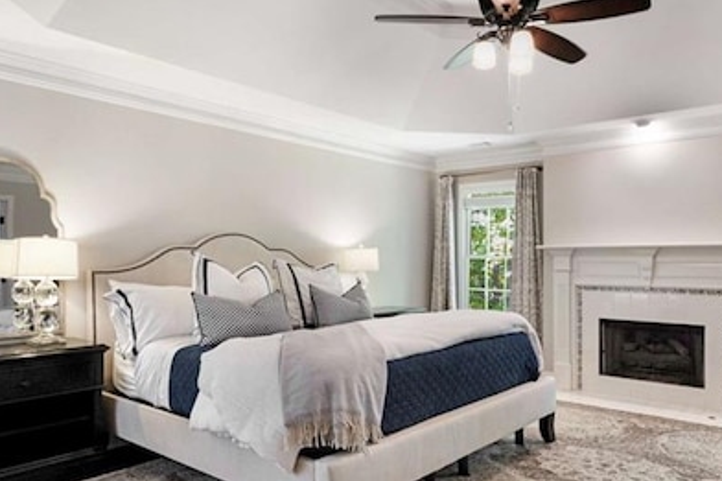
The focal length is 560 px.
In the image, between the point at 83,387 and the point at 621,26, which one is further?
the point at 621,26

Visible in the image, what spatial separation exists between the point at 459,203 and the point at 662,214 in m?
2.33

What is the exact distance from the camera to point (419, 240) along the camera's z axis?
21.7 feet

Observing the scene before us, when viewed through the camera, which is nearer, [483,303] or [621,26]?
[621,26]

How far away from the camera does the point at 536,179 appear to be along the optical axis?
228 inches

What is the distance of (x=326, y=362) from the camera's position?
7.76ft

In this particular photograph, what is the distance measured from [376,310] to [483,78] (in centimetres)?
232

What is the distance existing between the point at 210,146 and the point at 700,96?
12.6 feet

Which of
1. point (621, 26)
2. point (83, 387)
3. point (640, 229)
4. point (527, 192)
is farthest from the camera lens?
point (527, 192)

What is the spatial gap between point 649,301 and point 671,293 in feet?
0.66

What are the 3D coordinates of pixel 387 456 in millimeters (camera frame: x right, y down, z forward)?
(126, 987, 2500)

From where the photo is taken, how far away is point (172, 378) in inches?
124

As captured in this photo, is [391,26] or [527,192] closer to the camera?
[391,26]

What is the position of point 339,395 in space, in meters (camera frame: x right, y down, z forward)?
(-0.08, 0.65, 2.34)

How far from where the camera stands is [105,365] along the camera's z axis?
3907 millimetres

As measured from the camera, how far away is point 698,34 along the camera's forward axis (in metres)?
3.82

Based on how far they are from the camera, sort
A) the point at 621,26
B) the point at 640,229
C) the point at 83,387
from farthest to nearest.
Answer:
the point at 640,229 → the point at 621,26 → the point at 83,387

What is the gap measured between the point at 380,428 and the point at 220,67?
8.69ft

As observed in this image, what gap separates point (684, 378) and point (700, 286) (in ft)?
2.75

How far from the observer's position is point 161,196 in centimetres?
439

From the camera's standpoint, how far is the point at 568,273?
535cm

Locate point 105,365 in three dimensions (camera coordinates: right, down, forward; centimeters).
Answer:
(-168, 85, 391)

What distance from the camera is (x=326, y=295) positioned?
4.21 m
